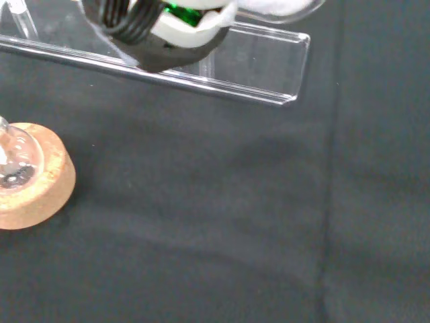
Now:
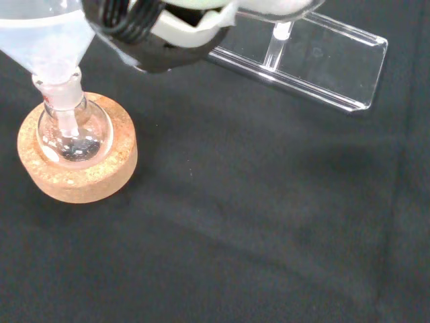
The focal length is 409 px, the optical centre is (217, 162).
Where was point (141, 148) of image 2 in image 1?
[78, 168]
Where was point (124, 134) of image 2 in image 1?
[54, 155]
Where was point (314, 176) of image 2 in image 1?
[249, 168]
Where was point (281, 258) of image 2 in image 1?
[223, 249]
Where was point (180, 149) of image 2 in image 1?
[117, 163]
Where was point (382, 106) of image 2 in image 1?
[310, 95]
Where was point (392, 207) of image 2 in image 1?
[328, 185]
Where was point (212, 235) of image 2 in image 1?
[154, 239]
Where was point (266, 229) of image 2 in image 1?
[206, 225]
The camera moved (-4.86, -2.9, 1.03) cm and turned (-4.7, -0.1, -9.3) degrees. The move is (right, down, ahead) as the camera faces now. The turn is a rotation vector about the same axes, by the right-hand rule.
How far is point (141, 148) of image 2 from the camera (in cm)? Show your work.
In image 1: (78, 168)
Lens distortion: small
Corrected for the turn = (78, 168) rotated by (4.7, 0.1, 9.3) degrees = (82, 112)
Shift in x = 82 - 141 = -59 px
Pixels from centre = 82 - 217 = -135 px
Depth = (focal length × move right - pixels from centre × move ahead) / shift = (409 × (-4.86) - (-135) × 1.03) / (-59) = (-1987.74 - (-139.05)) / (-59) = -1848.69 / (-59) = 31.3 cm
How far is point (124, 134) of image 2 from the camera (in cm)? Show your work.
In image 1: (54, 155)
Lens distortion: small
Corrected for the turn = (54, 155) rotated by (4.7, 0.1, 9.3) degrees = (60, 95)
Shift in x = 60 - 124 = -64 px
Pixels from centre = 60 - 217 = -157 px
Depth = (focal length × move right - pixels from centre × move ahead) / shift = (409 × (-4.86) - (-157) × 1.03) / (-64) = (-1987.74 - (-161.71)) / (-64) = -1826.03 / (-64) = 28.5 cm
